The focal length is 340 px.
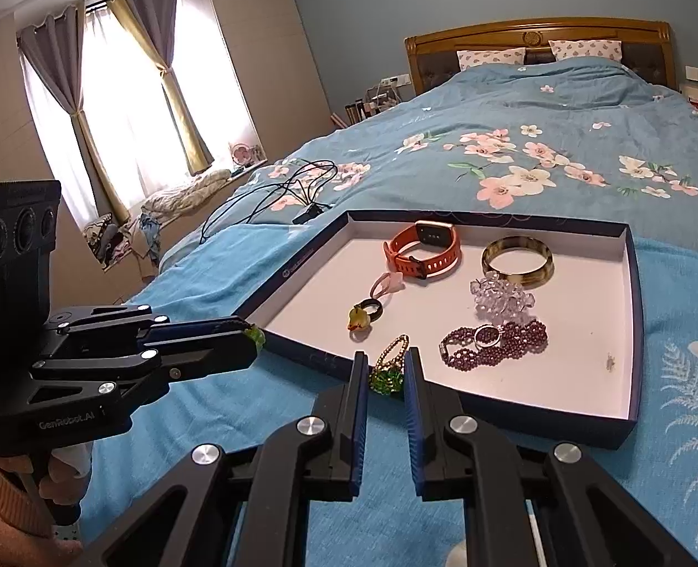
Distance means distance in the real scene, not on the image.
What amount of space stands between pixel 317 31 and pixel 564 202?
283.1 cm

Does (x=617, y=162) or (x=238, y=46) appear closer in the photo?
(x=617, y=162)

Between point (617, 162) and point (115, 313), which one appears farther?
point (617, 162)

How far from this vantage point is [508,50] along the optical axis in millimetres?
1486

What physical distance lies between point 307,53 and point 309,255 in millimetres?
2901

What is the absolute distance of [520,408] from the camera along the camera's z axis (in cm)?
13.9

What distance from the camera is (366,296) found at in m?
0.297

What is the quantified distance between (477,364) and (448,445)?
0.139 m

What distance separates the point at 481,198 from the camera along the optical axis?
0.488 m

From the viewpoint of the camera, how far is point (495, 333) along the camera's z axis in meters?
0.213

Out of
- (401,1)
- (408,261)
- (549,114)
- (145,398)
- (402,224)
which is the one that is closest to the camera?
(145,398)

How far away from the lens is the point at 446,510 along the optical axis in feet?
0.448

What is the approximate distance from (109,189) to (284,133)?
4.649 ft

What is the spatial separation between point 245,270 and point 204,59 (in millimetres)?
2615

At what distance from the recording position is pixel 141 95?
6.178 feet

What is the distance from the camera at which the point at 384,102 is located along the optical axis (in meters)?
2.336

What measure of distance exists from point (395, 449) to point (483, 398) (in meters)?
0.060

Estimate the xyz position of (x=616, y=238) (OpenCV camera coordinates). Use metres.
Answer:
(0.220, -0.038, 0.217)

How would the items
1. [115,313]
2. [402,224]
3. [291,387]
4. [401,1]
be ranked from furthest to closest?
[401,1], [402,224], [291,387], [115,313]

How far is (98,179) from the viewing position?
175.6 cm

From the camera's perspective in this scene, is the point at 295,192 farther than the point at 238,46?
No

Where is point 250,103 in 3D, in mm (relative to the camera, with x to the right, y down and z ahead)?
(-762, -1330, 2219)

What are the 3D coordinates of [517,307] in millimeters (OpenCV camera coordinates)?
(115, 17, 213)
